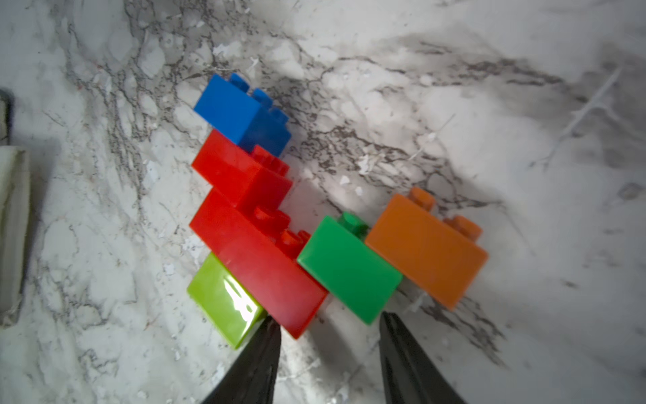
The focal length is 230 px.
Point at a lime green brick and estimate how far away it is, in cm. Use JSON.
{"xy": [223, 298], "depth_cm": 9.4}
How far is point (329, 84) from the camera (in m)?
0.12
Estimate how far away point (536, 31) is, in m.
0.10
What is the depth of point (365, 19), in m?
0.12
